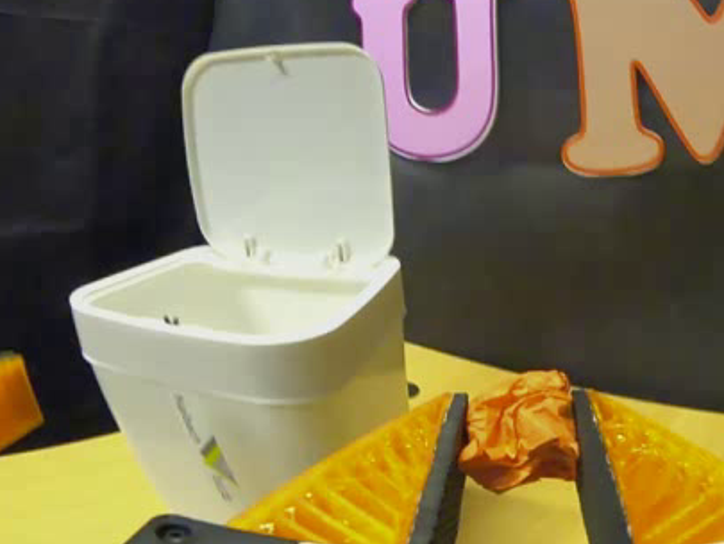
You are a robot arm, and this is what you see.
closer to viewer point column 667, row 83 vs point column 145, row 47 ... Point column 667, row 83.
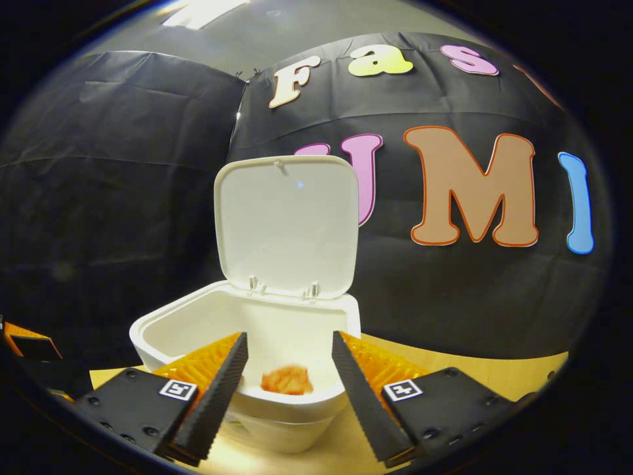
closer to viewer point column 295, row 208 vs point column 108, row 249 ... Point column 295, row 208.
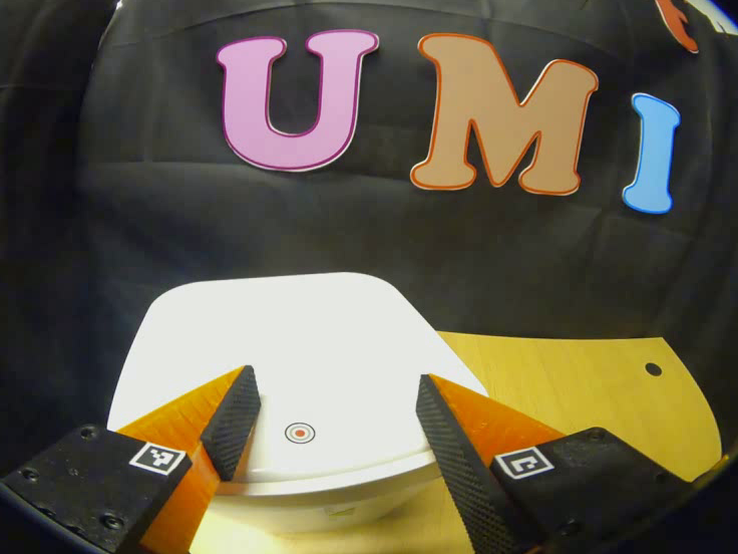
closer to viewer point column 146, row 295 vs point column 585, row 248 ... Point column 585, row 248.
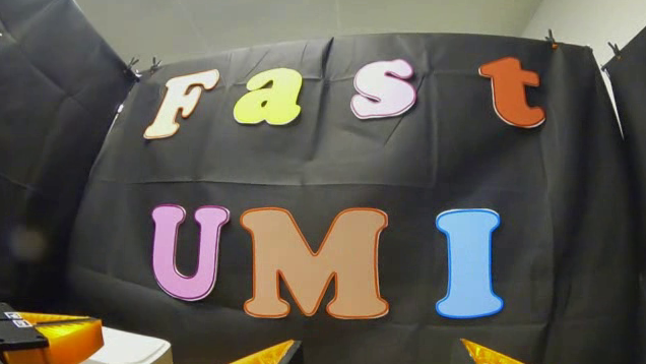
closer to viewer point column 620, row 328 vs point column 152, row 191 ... Point column 620, row 328.
